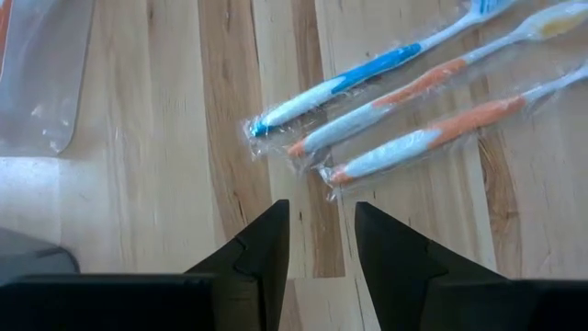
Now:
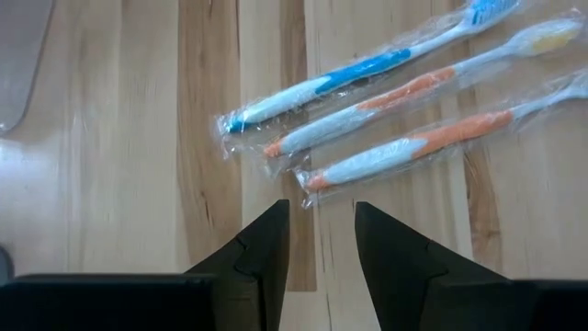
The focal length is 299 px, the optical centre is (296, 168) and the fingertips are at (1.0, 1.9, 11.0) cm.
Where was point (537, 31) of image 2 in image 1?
[546, 16]
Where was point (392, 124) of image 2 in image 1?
[408, 117]
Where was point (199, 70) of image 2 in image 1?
[223, 80]
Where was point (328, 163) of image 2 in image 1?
[348, 158]
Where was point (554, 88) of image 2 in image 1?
[566, 70]
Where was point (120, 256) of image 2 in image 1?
[168, 252]
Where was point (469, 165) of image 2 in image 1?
[484, 150]
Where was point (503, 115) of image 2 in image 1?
[515, 100]
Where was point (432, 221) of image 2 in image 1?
[450, 206]
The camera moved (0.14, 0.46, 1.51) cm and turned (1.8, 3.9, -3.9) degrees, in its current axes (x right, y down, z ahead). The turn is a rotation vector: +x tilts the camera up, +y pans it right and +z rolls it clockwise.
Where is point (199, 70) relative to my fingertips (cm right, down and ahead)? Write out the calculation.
Match in image 1: (223, 80)
Lens distortion: small
Corrected for the turn = (223, 80) rotated by (-1.8, -3.9, 3.9) degrees = (208, 83)
Disparity in y = 83 - 70 = 13 px
Pixels from centre = 83 - 168 = -85 px
Depth = (focal length * move down - pixels from centre * move ahead) / disparity = (299 * 0.46 - (-85) * 1.51) / 13 = (137.54 - (-128.35)) / 13 = 265.89 / 13 = 20.5 cm
Right of the camera = (x - centre x) * depth / focal length = (199 - 296) * 20.5 / 299 = -6.7 cm
Down from the camera = (y - centre y) * depth / focal length = (70 - 168) * 20.5 / 299 = -6.7 cm
From the fingertips = (right, down, depth) - fingertips = (-6.7, -6.7, 20.5) - (1.0, 1.9, 11.0) = (-7.7, -8.6, 9.5) cm
Between the fingers? no
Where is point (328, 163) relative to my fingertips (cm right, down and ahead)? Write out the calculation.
Match in image 1: (348, 158)
Lens distortion: small
Corrected for the turn = (348, 158) rotated by (-1.8, -3.9, 3.9) degrees = (327, 170)
Disparity in y = 170 - 163 = 7 px, too small to triangulate
Estimated depth: about 17.9 cm
Right of the camera = (x - centre x) * depth / focal length = (328 - 296) * 17.9 / 299 = 1.9 cm
Down from the camera = (y - centre y) * depth / focal length = (163 - 168) * 17.9 / 299 = -0.3 cm
From the fingertips = (right, down, depth) - fingertips = (1.9, -0.3, 17.9) - (1.0, 1.9, 11.0) = (0.9, -2.2, 6.9) cm
Between the fingers? no
